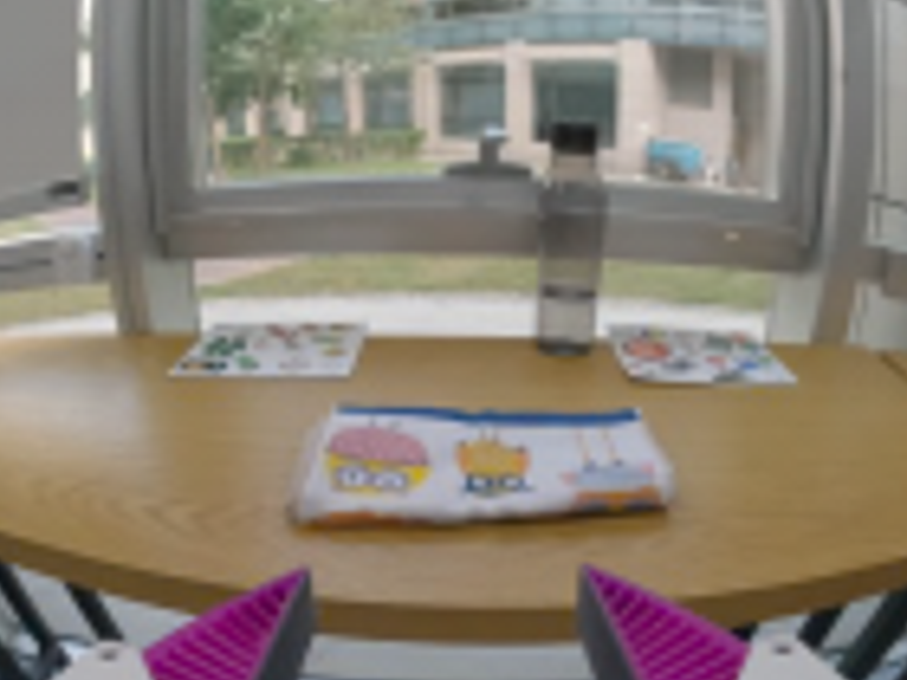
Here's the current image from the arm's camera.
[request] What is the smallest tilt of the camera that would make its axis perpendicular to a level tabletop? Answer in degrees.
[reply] 67
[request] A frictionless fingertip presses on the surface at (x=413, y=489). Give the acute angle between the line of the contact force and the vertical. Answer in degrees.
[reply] 2
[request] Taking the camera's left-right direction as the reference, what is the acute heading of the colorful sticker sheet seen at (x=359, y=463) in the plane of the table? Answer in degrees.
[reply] 2
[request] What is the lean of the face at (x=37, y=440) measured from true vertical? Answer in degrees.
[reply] 90
